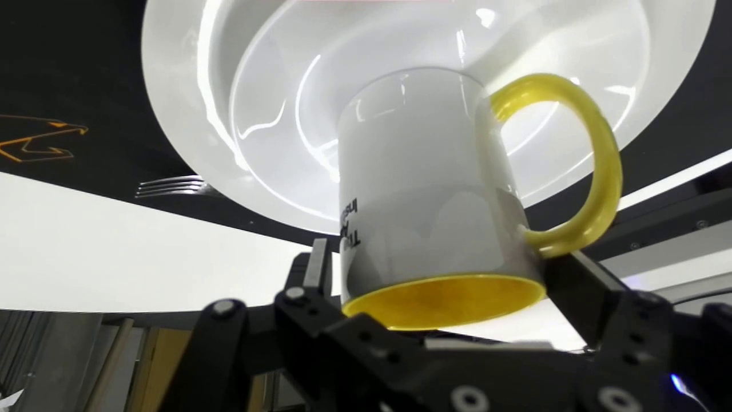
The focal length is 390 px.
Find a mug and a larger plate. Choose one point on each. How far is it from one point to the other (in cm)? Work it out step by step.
Mug: at (443, 252), depth ≈ 13.6 cm
Larger plate: at (621, 44), depth ≈ 15.6 cm
Difference in the image plane ≈ 11.0 cm
Depth difference = 15.6 - 13.6 = 2.0 cm
Straight-line distance = √(difference in the image plane² + depth difference²) = √(11.0² + 2.0²) = 11.2 cm
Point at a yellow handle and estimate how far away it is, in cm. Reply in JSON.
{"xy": [537, 87], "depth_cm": 16.3}
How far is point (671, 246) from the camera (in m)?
0.380
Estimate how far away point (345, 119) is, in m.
0.190
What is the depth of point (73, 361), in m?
2.584
